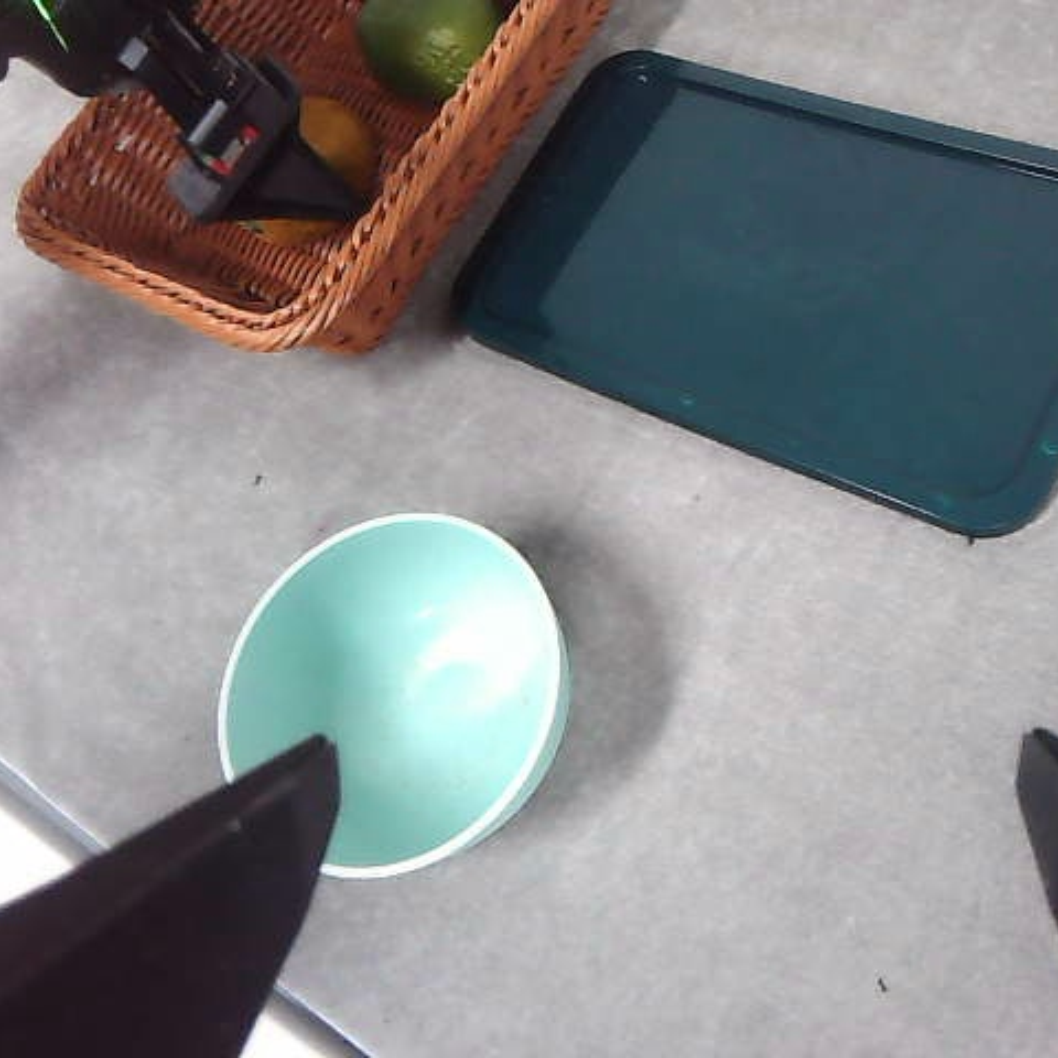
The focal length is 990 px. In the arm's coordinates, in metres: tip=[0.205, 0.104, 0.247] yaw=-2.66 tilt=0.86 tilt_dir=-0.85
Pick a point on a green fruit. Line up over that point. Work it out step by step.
Green fruit: pixel (424, 45)
Going straight down, the gripper lands at: (863, 919)
Gap right in the image: about -0.154 m
Gap up in the image: about 0.350 m
Image right, in the arm's axes = (cos(yaw), sin(yaw)) = (cos(-2.66), sin(-2.66)) = (-0.886, -0.463)
Image up, in the arm's axes = (-sin(yaw), cos(yaw)) = (0.463, -0.886)
Move = gap right * image right + gap up * image up = -0.154 * (-0.886, -0.463) + 0.350 * (0.463, -0.886) = (0.298, -0.239) m
New position = tip + move = (0.205, 0.104) + (0.298, -0.239) = (0.503, -0.135) m
Distance to move = sqrt(0.298^2 + (-0.239)^2) = 0.382 m
Lined up already (within 0.02 m)? 0.382 >= 0.02, so no
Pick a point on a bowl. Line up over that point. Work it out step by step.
Bowl: pixel (408, 640)
Going straight down, the gripper lands at: (863, 919)
Gap right in the image: about -0.169 m
Gap up in the image: about 0.105 m
Image right, in the arm's axes = (cos(yaw), sin(yaw)) = (cos(-2.66), sin(-2.66)) = (-0.886, -0.463)
Image up, in the arm's axes = (-sin(yaw), cos(yaw)) = (0.463, -0.886)
Move = gap right * image right + gap up * image up = -0.169 * (-0.886, -0.463) + 0.105 * (0.463, -0.886) = (0.198, -0.015) m
New position = tip + move = (0.205, 0.104) + (0.198, -0.015) = (0.403, 0.089) m
Distance to move = sqrt(0.198^2 + (-0.015)^2) = 0.199 m
Lined up already (within 0.02 m)? 0.199 >= 0.02, so no
